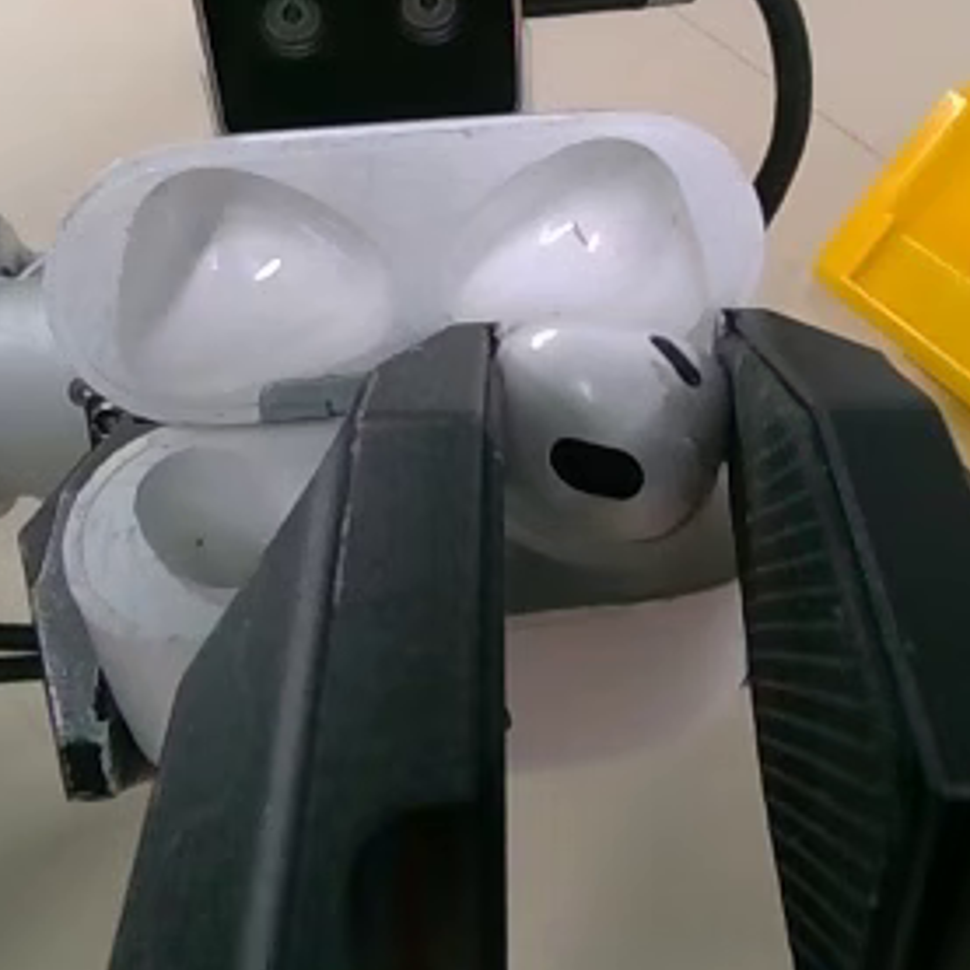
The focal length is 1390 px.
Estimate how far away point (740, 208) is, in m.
0.11
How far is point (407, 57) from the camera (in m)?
0.18
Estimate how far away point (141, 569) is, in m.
0.11
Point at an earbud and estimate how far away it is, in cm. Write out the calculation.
Location: (611, 411)
Opposite edges: (612, 327), (612, 541)
Apparent size = 541 - 327 = 214 px
Real size ~ 1.5 cm
Depth = focal length * real size / apparent size = 1390 * 1.5 / 214 = 9.7 cm
